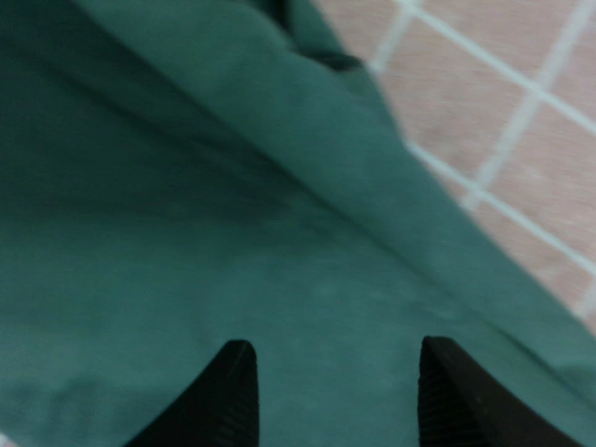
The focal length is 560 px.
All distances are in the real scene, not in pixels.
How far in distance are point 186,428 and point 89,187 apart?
112 mm

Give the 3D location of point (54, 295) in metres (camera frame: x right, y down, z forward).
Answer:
(-0.073, 0.022, 0.173)

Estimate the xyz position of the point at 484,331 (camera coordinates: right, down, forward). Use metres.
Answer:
(0.062, 0.036, 0.185)

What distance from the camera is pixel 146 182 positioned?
0.571 ft

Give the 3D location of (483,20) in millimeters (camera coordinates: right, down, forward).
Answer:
(61, -66, 184)

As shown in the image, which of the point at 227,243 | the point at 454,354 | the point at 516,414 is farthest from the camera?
the point at 227,243

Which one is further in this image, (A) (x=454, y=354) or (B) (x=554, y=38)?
(B) (x=554, y=38)

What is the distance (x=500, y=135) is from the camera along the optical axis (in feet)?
0.606

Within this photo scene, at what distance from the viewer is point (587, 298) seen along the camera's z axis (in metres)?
0.184

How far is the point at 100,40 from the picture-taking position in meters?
0.174

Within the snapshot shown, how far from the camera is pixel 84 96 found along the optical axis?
0.578ft

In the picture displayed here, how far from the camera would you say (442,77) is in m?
0.184

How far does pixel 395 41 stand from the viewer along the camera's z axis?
18.5 centimetres

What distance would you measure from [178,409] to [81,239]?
0.325ft

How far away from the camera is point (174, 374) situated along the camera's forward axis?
0.174 m

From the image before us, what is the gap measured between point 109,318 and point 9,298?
30mm

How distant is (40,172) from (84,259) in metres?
0.030

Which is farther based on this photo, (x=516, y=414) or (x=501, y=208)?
(x=501, y=208)

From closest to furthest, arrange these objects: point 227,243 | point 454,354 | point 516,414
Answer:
point 516,414 < point 454,354 < point 227,243

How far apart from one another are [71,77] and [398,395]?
0.470 feet

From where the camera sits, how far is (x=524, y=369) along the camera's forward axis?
18.5 centimetres

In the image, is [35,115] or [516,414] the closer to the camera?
[516,414]
